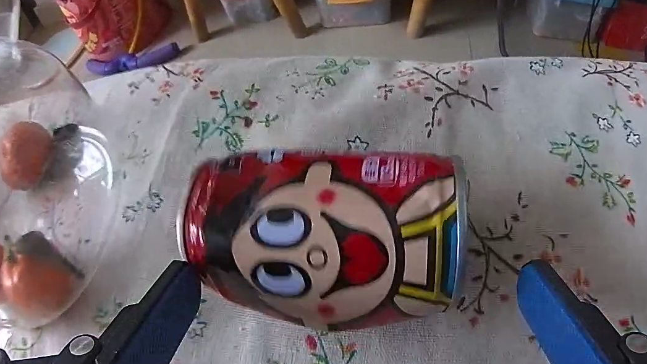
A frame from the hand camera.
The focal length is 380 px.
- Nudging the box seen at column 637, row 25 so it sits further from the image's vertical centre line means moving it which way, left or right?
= right
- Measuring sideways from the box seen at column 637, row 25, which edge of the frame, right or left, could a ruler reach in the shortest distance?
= right
